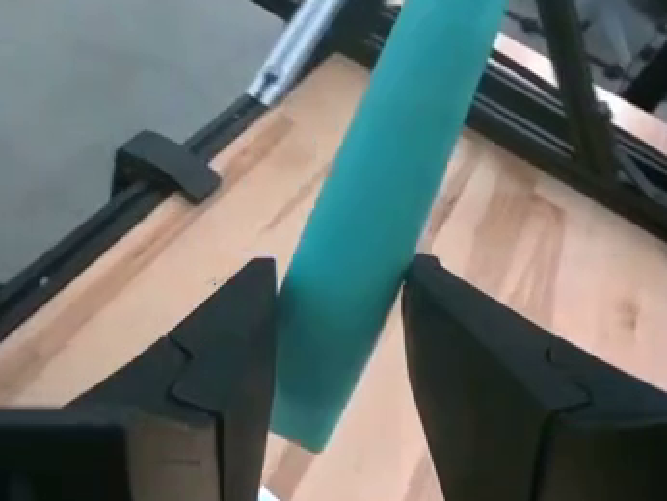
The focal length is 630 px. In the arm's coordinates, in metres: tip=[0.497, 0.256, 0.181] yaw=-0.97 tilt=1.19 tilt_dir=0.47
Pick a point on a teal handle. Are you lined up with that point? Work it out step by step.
Teal handle: pixel (421, 112)
Spot straight below the gripper: (340, 281)
Error right in the picture ≈ 0.003 m
Error up in the picture ≈ 0.013 m
Picture right, in the arm's axes = (cos(yaw), sin(yaw)) = (cos(-0.97), sin(-0.97)) = (0.565, -0.825)
Picture up, in the arm's axes = (-sin(yaw), cos(yaw)) = (0.825, 0.565)
Move = error right × picture right + error up × picture up = 0.003 × (0.565, -0.825) + 0.013 × (0.825, 0.565) = (0.012, 0.005) m
Goal = tip + move = (0.497, 0.256) + (0.012, 0.005) = (0.509, 0.261) m
Length of the move = √(0.012² + 0.005²) = 0.013 m
Lined up (within 0.02 m)? 0.013 < 0.02, so yes
